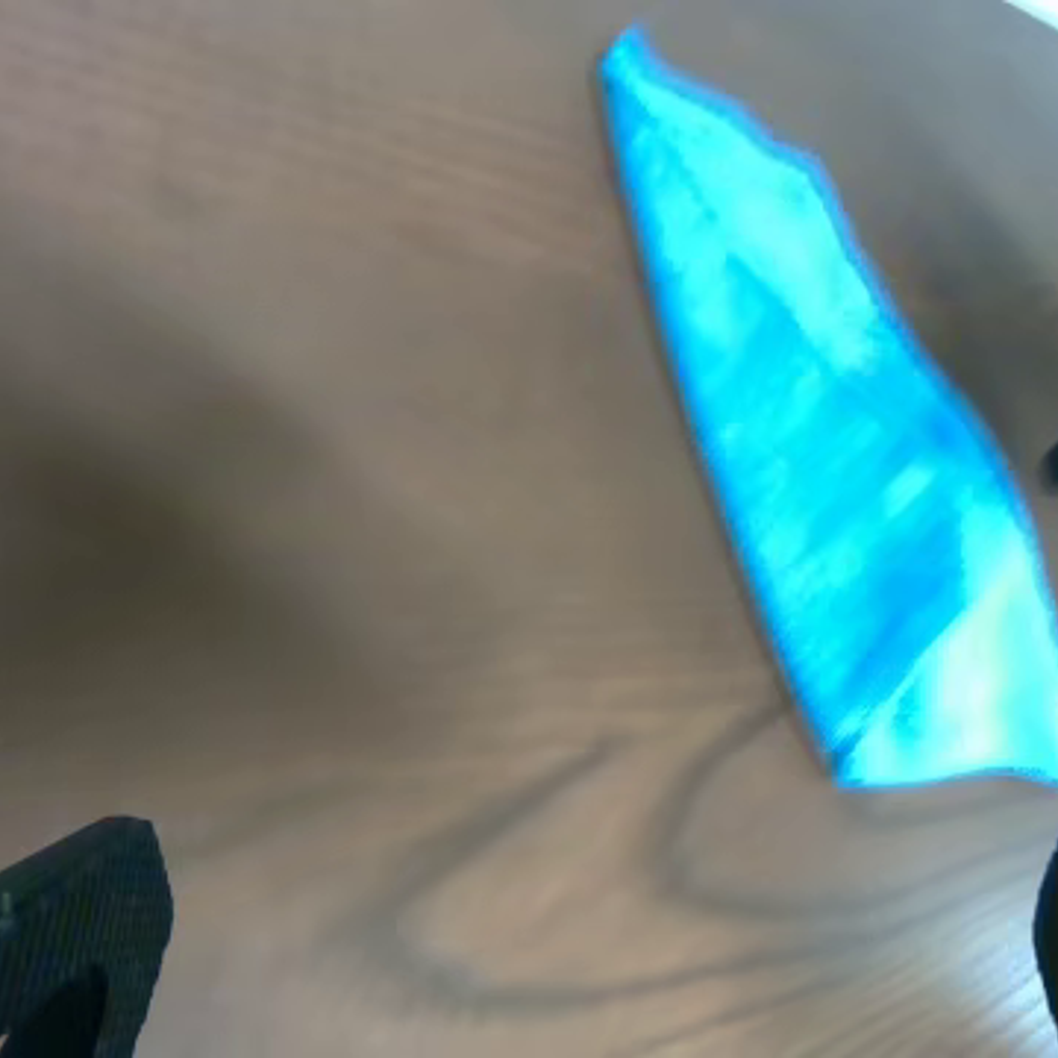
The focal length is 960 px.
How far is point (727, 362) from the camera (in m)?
0.389
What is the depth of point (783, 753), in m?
0.358
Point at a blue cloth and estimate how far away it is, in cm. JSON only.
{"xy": [874, 512], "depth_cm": 37.3}
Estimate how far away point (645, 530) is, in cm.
35.7
